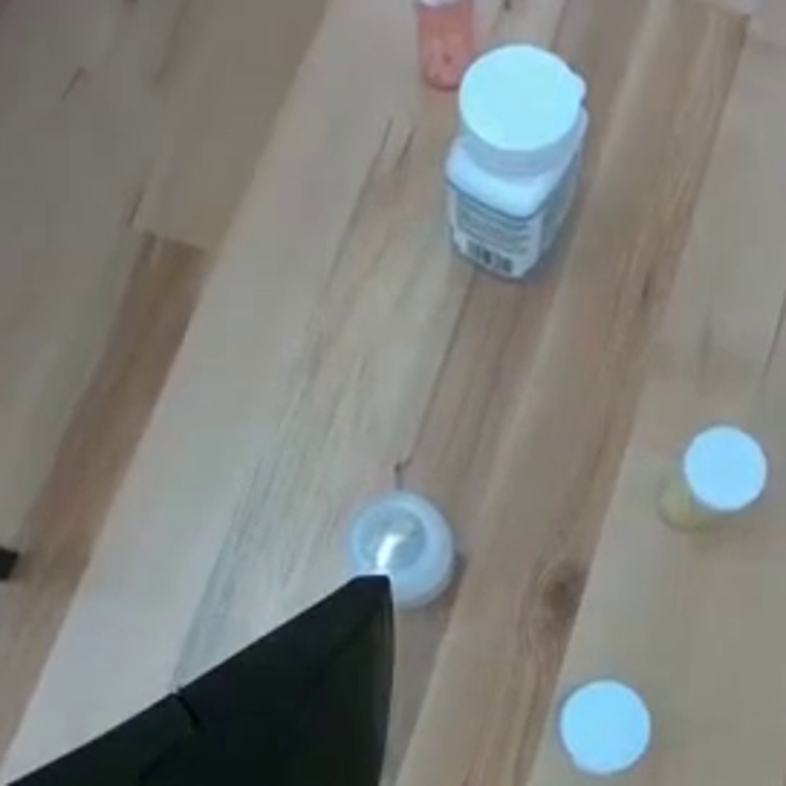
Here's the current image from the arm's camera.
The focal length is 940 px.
Facing the lens head-on, would the small white cap at (602, 715) be off to your right or left?
Answer: left
If the image were flipped top to bottom before planning, on which side, left or right, would the small white cap at (602, 715) appear?
Answer: right
Viewed in portrait after a clockwise quarter-turn, does the small white-capped bottle at (718, 478) lie toward the bottom or top?
Answer: bottom
For the small white-capped bottle at (718, 478) to come late in a sideways sweep across the picture, which side should the sweep start on, left or right?
Answer: left
In pixel coordinates where y counts downward from the top row, which of the small white cap at (602, 715) or the small white-capped bottle at (718, 478) has the smaller y value?
Answer: the small white-capped bottle
